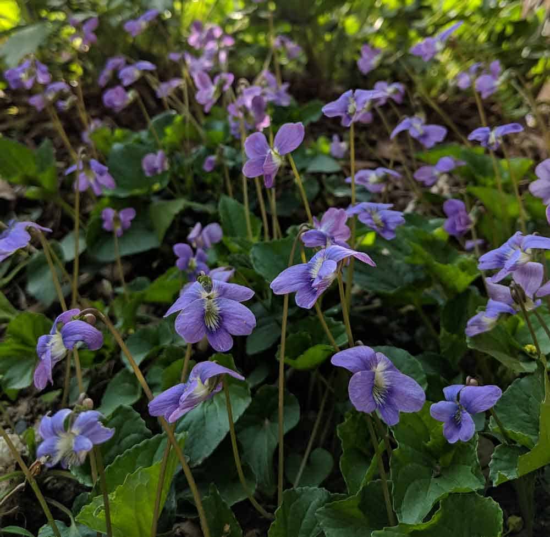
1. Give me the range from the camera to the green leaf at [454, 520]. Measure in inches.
Around 8.6in
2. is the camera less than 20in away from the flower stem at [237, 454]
Yes
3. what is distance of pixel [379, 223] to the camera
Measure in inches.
Around 10.7in
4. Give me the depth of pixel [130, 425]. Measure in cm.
Around 25.6cm
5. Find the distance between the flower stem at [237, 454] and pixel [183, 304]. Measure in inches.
Around 1.8in
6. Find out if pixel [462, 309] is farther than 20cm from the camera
Yes
